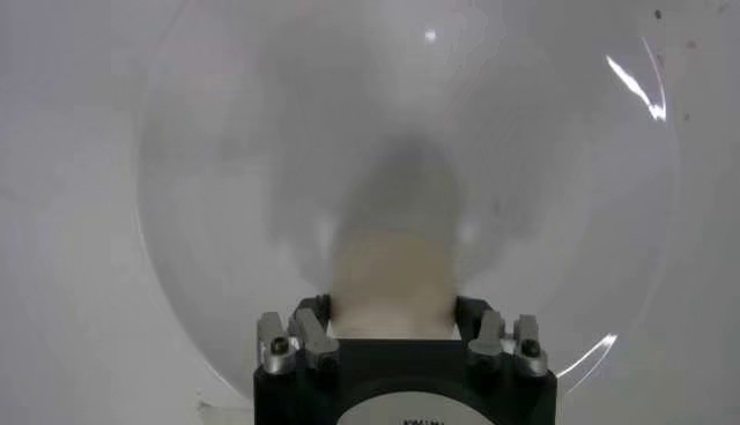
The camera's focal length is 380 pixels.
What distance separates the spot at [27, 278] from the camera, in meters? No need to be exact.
Approximately 0.22 m.
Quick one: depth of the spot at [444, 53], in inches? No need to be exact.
Approximately 9 in.
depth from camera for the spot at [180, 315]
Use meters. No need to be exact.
Approximately 0.21 m.
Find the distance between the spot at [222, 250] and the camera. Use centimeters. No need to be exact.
Approximately 22 cm.
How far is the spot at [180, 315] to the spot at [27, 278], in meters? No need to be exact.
Approximately 0.10 m.
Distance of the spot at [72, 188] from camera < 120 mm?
Nope.
